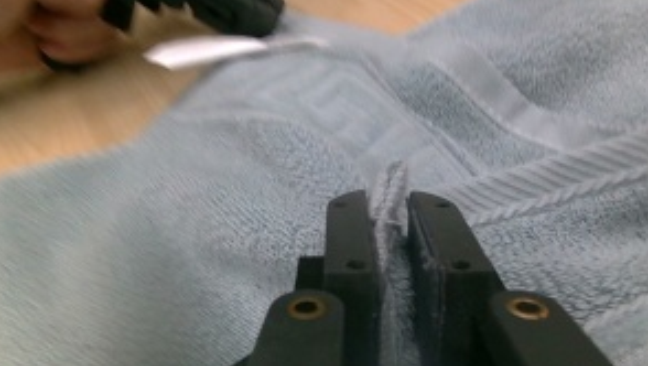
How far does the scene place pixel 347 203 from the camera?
0.116 metres

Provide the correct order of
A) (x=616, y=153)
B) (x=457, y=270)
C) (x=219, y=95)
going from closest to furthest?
(x=457, y=270) < (x=616, y=153) < (x=219, y=95)

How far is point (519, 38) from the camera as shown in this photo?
0.662ft

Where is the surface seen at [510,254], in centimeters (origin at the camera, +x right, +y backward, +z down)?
(5.3, -13.3, 2.0)

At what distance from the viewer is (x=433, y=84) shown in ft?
0.638

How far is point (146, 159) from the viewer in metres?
0.214

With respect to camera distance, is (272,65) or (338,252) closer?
(338,252)

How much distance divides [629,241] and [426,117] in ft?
0.289

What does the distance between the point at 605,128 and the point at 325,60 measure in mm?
123

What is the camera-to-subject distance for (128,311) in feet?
0.547

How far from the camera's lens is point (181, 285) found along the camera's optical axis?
165 millimetres

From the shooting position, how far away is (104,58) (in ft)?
1.003

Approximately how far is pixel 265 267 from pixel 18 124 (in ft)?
0.701

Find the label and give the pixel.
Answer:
(192, 49)

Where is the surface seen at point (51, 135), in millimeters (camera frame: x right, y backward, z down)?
(-149, -270, -26)

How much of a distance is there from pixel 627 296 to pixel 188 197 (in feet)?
0.484

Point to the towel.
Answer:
(155, 225)

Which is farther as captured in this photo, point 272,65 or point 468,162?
point 272,65

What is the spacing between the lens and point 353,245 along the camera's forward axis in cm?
8.8
